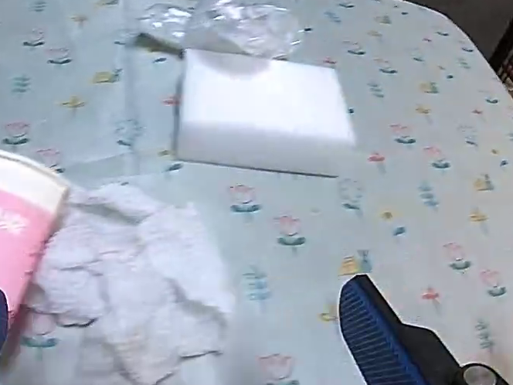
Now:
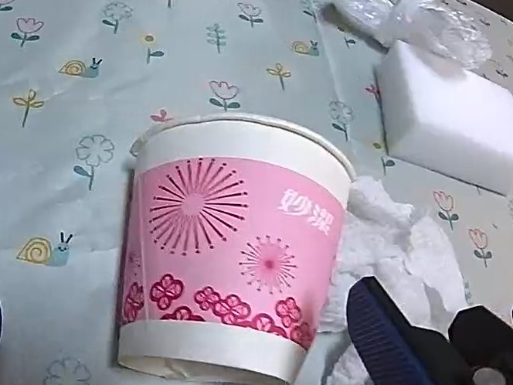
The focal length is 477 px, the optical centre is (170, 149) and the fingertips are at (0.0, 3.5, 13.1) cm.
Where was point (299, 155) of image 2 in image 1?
[2, 174]
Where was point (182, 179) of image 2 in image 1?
out of view
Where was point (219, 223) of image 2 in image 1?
out of view
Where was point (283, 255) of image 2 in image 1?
out of view
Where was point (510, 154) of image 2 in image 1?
[316, 134]
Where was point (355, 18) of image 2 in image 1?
[160, 37]
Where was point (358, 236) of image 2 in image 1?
[78, 236]
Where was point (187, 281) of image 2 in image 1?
out of view
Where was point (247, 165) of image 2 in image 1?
out of view
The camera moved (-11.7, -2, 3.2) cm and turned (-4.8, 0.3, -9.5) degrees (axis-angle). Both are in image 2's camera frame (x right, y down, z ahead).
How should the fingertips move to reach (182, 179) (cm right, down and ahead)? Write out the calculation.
In image 1: out of view, so can't triangulate
Estimated depth: about 16.0 cm
Right of the camera = (x - centre x) * depth / focal length = (182 - 170) * 16.0 / 477 = 0.4 cm
Down from the camera = (y - centre y) * depth / focal length = (179 - 149) * 16.0 / 477 = 1.0 cm
Offset = (right, down, depth) - fingertips = (0.4, 1.0, 16.0) - (0.0, 3.5, 13.1) = (0.4, -2.5, 2.9) cm
Between the fingers? no
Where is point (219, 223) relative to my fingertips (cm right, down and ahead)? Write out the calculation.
In image 1: out of view, so can't triangulate
Estimated depth: about 14.5 cm
Right of the camera = (x - centre x) * depth / focal length = (219 - 170) * 14.5 / 477 = 1.5 cm
Down from the camera = (y - centre y) * depth / focal length = (223 - 149) * 14.5 / 477 = 2.2 cm
Offset = (right, down, depth) - fingertips = (1.5, 2.2, 14.5) - (0.0, 3.5, 13.1) = (1.5, -1.3, 1.4) cm
Between the fingers? no
